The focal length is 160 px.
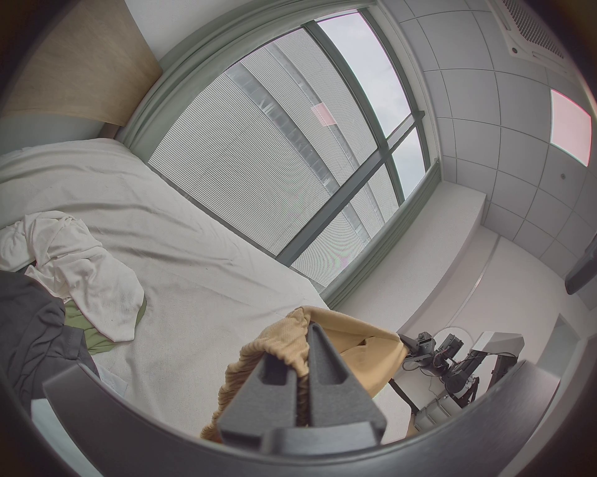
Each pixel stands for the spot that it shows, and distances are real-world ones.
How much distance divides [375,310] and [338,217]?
4.025ft

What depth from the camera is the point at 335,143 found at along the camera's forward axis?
1.299m

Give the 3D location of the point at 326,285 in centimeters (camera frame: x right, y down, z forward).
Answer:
(34.4, 57.5, 192.3)

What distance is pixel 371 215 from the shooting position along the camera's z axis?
5.843 ft

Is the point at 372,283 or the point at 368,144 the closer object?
the point at 368,144

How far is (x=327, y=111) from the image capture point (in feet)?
3.700

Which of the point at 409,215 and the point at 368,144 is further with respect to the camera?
the point at 409,215

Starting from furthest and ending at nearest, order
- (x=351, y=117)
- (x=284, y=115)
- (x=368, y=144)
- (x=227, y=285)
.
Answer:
(x=368, y=144), (x=351, y=117), (x=284, y=115), (x=227, y=285)

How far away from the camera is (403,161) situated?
1.726m

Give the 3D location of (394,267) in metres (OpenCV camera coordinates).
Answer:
(1.249, 0.373, 1.884)

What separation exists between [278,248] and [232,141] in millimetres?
983

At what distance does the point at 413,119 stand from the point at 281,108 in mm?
1729

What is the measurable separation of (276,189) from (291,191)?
14.1 centimetres

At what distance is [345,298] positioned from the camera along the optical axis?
199.8cm

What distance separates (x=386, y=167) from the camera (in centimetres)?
163.3

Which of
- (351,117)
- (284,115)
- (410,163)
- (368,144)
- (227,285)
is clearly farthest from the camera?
(410,163)

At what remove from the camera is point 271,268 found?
1.097 m

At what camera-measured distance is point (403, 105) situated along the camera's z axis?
140.9 cm

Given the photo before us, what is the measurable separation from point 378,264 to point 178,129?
2.441 meters

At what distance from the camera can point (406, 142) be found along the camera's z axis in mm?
1617

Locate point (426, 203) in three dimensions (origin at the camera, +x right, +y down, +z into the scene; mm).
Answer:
(1917, -524, 2000)

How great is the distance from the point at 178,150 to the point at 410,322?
9.629ft

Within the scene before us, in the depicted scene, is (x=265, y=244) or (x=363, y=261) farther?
(x=363, y=261)
